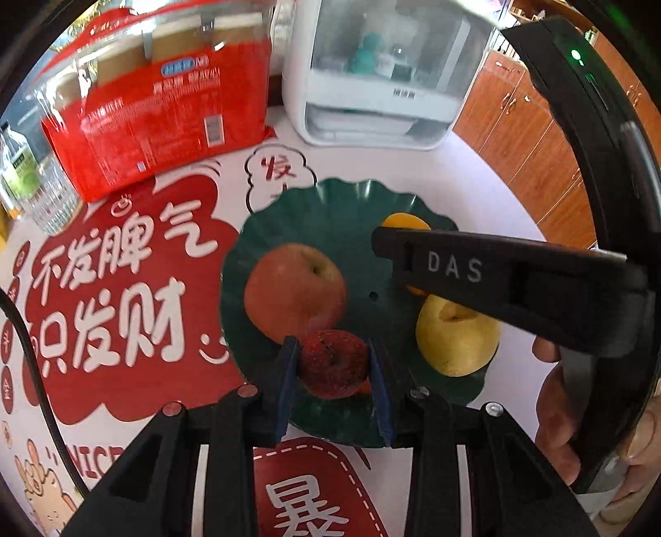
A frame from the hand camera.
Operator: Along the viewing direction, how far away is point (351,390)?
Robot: That's 4.1 inches.
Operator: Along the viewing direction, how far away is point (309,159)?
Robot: That's 11.8 inches.
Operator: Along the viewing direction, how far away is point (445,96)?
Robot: That's 9.9 inches.
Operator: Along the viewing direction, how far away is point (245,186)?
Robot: That's 10.3 inches.
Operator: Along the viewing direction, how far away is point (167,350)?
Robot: That's 6.6 inches.
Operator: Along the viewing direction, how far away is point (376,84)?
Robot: That's 8.8 inches.
